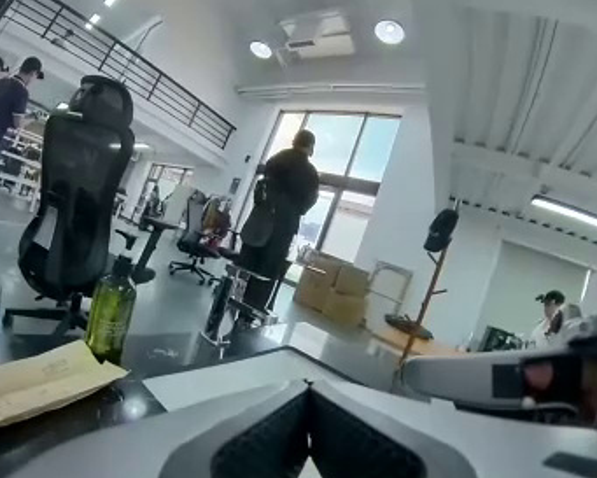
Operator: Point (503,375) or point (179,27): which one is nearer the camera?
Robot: Point (503,375).
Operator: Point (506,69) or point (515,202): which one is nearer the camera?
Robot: Point (506,69).
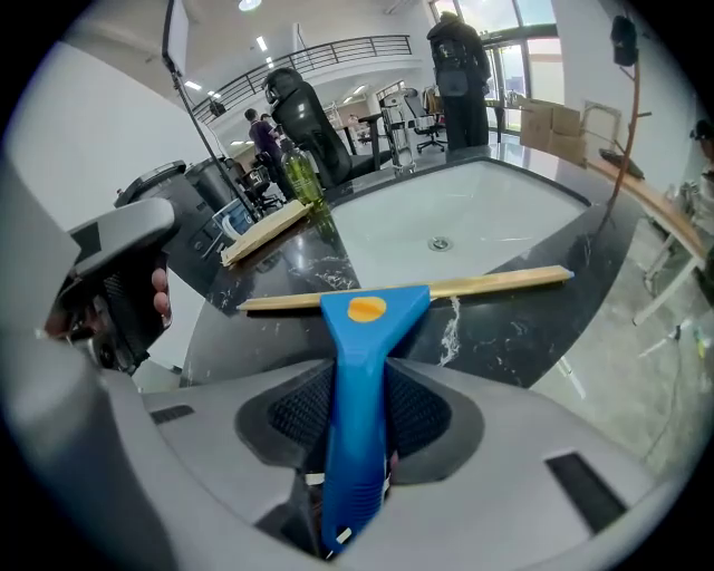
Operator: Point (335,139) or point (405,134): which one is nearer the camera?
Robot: Point (405,134).
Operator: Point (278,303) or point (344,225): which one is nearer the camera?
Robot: Point (278,303).
